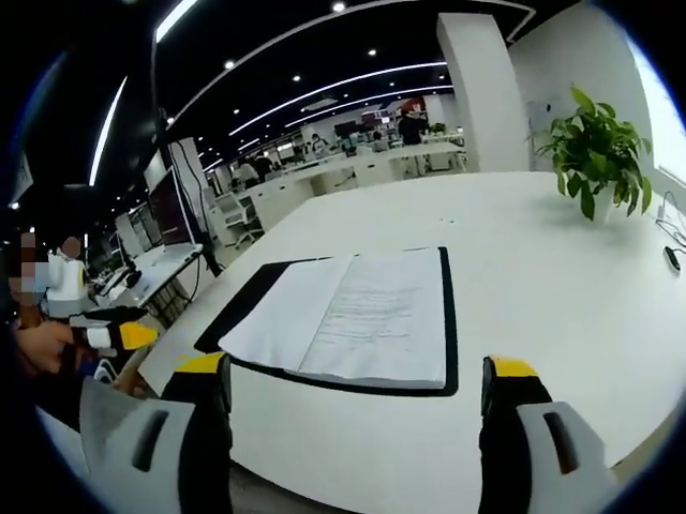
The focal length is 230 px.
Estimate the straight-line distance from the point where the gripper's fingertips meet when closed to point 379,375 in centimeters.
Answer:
12.8

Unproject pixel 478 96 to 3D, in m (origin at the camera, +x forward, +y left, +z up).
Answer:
(1.734, -1.426, 1.877)

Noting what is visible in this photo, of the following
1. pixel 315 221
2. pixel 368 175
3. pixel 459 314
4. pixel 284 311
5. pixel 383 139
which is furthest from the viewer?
pixel 383 139

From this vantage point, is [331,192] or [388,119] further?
[388,119]

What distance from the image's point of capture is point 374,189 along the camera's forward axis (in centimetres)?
105.5

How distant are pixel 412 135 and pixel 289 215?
12.711ft

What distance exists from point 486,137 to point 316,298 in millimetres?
2719

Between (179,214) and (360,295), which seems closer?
(360,295)

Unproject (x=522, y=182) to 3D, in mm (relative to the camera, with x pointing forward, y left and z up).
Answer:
(700, -707, 335)

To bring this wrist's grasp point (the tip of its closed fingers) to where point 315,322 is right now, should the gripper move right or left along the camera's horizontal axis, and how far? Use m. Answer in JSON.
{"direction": "left", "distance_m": 0.061}

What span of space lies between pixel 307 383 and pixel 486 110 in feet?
9.54

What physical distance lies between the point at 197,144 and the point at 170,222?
18.281ft

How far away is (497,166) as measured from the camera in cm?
212.0

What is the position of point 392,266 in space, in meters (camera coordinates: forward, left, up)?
(0.425, -0.077, -0.006)

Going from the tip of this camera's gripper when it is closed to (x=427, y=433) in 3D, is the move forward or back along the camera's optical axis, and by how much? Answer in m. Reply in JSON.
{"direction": "forward", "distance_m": 0.045}

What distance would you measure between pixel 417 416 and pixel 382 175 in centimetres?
237.5

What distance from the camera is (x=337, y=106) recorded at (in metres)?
5.13

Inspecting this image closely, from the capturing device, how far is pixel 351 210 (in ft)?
2.75

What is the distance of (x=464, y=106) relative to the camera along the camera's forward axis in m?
2.00

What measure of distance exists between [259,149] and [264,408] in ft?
21.16

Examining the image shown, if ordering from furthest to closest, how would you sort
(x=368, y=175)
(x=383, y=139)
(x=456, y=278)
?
(x=383, y=139), (x=368, y=175), (x=456, y=278)

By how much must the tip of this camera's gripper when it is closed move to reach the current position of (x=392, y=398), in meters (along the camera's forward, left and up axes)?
(0.092, -0.042, -0.090)

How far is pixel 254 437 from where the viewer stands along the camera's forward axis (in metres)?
0.20

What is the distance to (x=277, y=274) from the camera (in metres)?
0.55

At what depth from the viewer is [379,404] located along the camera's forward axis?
216mm

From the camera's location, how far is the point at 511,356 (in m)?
0.21

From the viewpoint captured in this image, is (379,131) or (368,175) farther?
(379,131)
